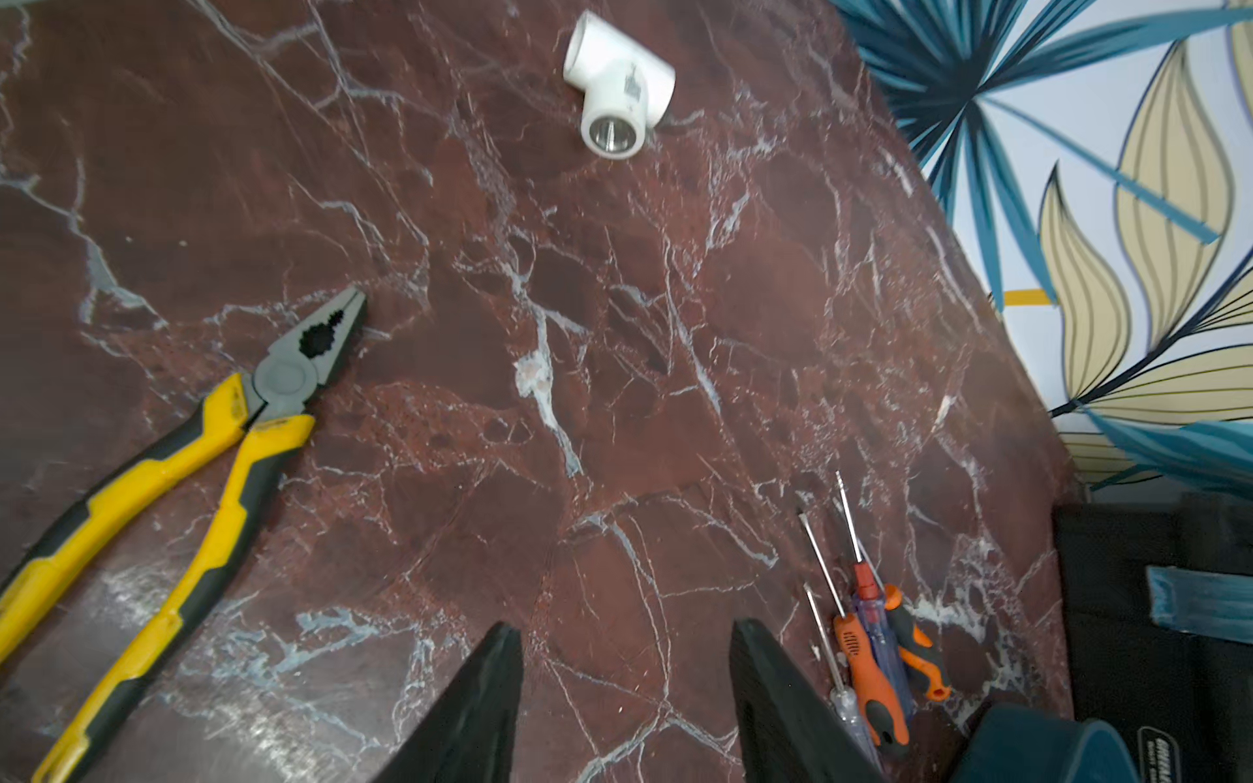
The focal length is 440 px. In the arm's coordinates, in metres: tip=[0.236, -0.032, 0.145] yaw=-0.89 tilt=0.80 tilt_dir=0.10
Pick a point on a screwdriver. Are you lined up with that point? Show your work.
Screwdriver: at (876, 697)
Where the gripper would land, going straight down: (487, 547)
Gap right in the picture ≈ 0.241 m
Gap up in the picture ≈ -0.101 m
Picture right, in the arm's axes = (cos(yaw), sin(yaw)) = (cos(-0.89), sin(-0.89)) = (0.629, -0.777)
Picture up, in the arm's axes = (-sin(yaw), cos(yaw)) = (0.777, 0.629)
Move = gap right * picture right + gap up * picture up = 0.241 * (0.629, -0.777) + (-0.101) * (0.777, 0.629) = (0.073, -0.251) m
Target = tip + move = (0.236, -0.032) + (0.073, -0.251) = (0.309, -0.283) m
Distance to move = sqrt(0.073^2 + (-0.251)^2) = 0.261 m
Lined up (within 0.02 m)? 0.261 >= 0.02, so no
